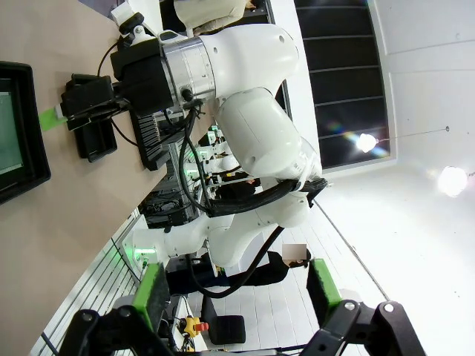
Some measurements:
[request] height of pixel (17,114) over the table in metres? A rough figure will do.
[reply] 0.00 metres
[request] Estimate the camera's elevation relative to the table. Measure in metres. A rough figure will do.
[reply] 0.33 metres
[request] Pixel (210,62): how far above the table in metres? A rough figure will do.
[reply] 0.31 metres
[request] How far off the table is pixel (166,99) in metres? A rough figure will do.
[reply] 0.25 metres
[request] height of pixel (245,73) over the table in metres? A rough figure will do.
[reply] 0.35 metres
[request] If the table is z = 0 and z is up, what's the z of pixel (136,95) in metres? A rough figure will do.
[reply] 0.22 metres
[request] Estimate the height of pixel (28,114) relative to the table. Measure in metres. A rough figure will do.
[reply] 0.02 metres
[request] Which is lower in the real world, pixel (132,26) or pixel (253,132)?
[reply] Pixel (132,26)
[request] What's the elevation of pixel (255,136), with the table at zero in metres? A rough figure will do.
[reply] 0.35 metres
